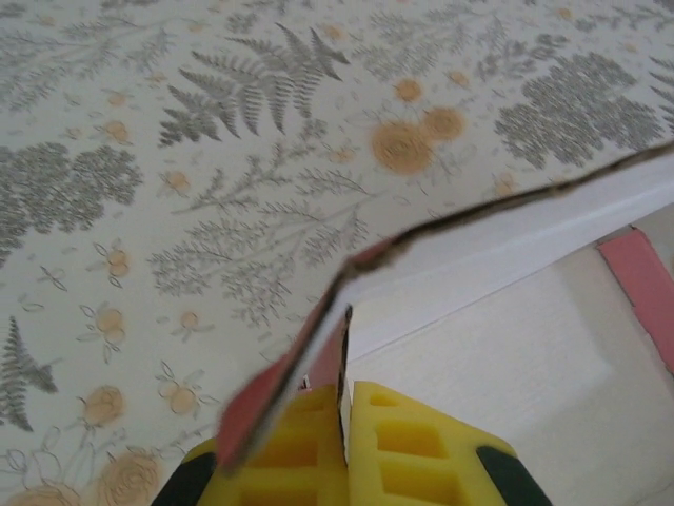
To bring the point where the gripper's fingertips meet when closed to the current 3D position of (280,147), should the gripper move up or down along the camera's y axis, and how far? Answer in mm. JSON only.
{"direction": "up", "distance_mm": 107}

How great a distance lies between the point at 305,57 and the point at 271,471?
317mm

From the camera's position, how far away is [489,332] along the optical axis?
0.219 metres

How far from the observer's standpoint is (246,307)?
9.21 inches

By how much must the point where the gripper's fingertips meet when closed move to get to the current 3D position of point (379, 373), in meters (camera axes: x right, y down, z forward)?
(0.017, 0.025, 0.109)

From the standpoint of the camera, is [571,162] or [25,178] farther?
[571,162]

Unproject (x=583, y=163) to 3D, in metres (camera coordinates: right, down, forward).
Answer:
(0.181, -0.067, 0.303)

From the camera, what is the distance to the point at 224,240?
0.249 m

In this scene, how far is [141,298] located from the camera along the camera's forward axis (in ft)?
0.753

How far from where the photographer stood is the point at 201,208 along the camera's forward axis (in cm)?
25.6

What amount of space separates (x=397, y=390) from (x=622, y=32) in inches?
15.47

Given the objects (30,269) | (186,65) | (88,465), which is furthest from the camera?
(186,65)

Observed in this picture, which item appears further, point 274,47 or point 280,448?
point 274,47

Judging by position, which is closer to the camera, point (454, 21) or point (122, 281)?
point (122, 281)

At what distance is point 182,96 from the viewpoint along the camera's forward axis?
0.290 m

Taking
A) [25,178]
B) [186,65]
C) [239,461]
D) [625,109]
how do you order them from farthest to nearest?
1. [625,109]
2. [186,65]
3. [25,178]
4. [239,461]

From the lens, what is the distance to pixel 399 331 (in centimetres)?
20.9

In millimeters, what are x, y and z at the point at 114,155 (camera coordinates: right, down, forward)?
(-147, -64, 265)

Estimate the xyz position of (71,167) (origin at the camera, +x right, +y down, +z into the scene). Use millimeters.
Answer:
(-171, -55, 258)

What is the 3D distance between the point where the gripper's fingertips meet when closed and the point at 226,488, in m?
0.042

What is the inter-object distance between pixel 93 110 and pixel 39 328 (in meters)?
0.150

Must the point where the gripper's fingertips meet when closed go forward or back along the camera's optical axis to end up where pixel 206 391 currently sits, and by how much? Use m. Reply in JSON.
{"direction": "forward", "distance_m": 0.120}

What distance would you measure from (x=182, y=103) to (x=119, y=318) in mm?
155

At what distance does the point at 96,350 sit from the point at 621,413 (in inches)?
11.01

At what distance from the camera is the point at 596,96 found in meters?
0.334

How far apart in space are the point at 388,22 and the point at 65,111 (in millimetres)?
256

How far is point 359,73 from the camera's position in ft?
1.039
